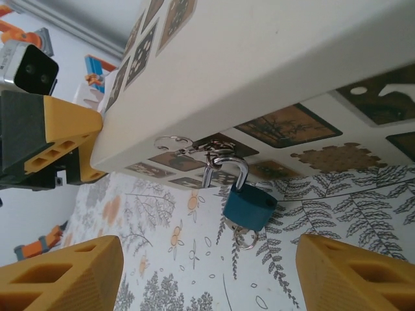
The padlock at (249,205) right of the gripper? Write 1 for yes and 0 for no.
1
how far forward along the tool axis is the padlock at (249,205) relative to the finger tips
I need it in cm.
3.5 cm
